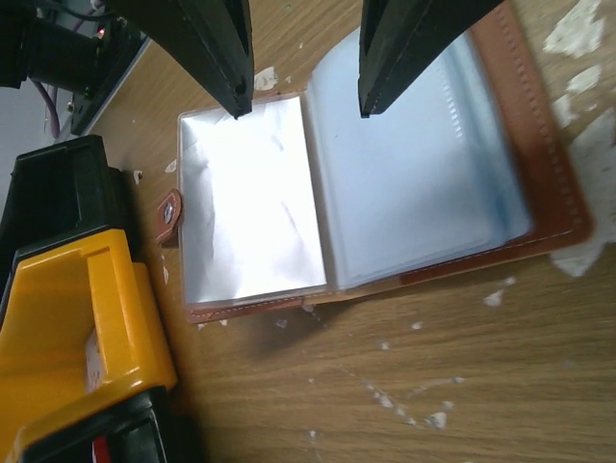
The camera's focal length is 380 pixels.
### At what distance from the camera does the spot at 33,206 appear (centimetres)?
Approximately 32.3 centimeters

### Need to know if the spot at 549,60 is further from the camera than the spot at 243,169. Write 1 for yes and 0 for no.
0

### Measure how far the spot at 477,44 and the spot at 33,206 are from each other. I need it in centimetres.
Approximately 35.7 centimeters

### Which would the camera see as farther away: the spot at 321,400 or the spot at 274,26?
The spot at 274,26

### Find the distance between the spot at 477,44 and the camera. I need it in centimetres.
Approximately 12.4 centimeters

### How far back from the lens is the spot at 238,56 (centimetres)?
Approximately 8.1 centimeters

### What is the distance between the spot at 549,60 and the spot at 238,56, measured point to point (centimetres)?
Approximately 9.1 centimeters

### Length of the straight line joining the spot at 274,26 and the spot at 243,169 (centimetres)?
Approximately 9.7 centimeters

